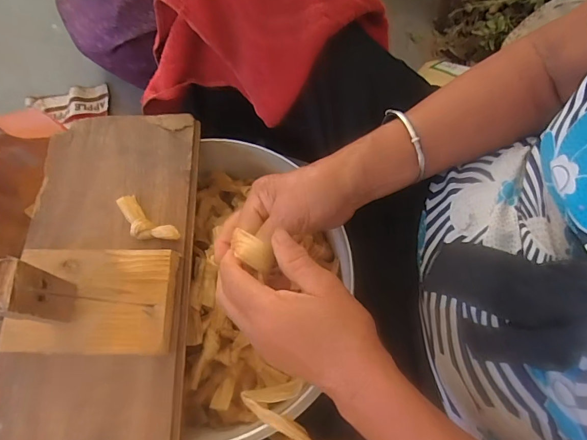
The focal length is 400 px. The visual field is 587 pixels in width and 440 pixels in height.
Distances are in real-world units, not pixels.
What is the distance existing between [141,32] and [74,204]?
276 millimetres

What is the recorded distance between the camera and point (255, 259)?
321 millimetres

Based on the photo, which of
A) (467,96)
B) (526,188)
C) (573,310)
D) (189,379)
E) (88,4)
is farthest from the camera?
(88,4)

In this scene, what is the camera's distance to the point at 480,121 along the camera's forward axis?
33.0 cm

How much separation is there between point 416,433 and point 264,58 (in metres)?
0.326

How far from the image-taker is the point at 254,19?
364 mm

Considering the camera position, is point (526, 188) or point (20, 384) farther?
point (20, 384)

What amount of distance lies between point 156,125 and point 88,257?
154 millimetres

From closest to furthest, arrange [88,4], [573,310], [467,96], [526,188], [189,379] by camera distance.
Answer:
[573,310] → [526,188] → [467,96] → [189,379] → [88,4]

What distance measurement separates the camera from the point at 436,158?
0.342 metres

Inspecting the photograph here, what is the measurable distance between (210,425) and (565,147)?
405 mm

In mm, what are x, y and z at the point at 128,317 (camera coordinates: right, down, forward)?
(-142, 83, 347)

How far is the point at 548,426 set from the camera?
271mm

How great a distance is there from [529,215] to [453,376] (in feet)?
0.442

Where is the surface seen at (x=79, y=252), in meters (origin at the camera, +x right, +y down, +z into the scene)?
(-0.198, 0.029, 0.368)

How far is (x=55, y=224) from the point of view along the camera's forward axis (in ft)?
1.263

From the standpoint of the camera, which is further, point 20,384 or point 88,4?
point 88,4

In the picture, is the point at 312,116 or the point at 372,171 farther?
the point at 312,116

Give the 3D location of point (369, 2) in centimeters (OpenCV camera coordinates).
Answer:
(7.8, -22.4, 39.2)

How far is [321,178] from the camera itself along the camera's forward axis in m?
0.316

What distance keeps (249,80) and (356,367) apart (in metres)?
0.284

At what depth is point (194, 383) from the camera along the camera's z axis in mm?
400

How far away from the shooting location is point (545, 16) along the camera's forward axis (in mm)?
695
